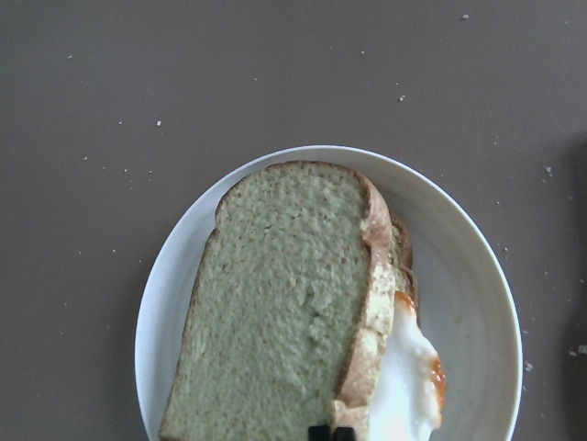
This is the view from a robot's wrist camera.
line length the spot at 464,358 to the spot at 18,167 (millimeters): 387
depth to the spot at 18,167 (millimeters): 377
sensor-to-spot at 464,358 distance (millimeters): 198
deeper of the spot at 157,297 and the spot at 363,428: spot at 157,297
the spot at 489,95 distance from viewpoint (millimeters): 229
